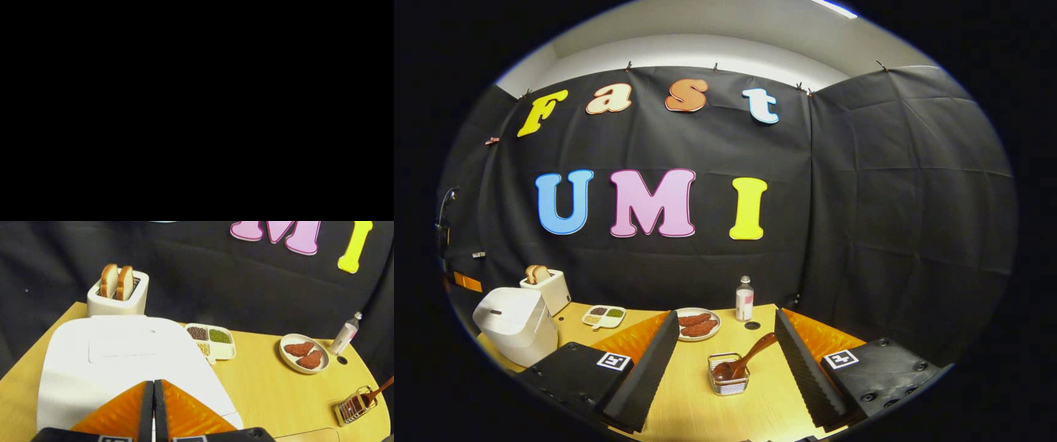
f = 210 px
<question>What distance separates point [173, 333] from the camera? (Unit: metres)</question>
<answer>0.355m</answer>
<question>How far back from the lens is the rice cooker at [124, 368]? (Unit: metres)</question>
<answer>0.269m</answer>
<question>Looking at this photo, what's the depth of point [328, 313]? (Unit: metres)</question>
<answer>0.831m</answer>
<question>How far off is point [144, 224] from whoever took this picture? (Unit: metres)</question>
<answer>0.538m</answer>
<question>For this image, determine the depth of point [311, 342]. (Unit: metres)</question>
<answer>0.722m</answer>
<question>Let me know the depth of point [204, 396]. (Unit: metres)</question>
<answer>0.259m</answer>
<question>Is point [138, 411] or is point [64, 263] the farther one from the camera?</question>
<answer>point [64, 263]</answer>
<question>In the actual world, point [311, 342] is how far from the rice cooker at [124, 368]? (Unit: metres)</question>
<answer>0.702m</answer>
